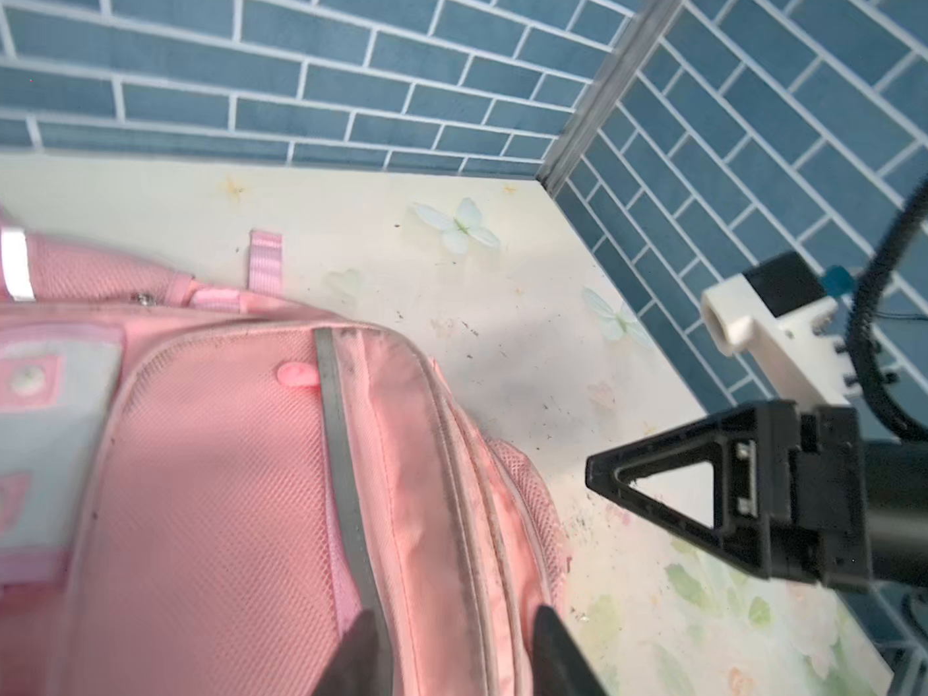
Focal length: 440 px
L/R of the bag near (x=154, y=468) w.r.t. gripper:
left
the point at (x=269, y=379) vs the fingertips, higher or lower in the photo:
higher
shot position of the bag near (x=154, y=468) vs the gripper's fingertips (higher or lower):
higher
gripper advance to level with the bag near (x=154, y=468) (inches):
4.1
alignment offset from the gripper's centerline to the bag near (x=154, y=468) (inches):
left 5.3 / down 1.6
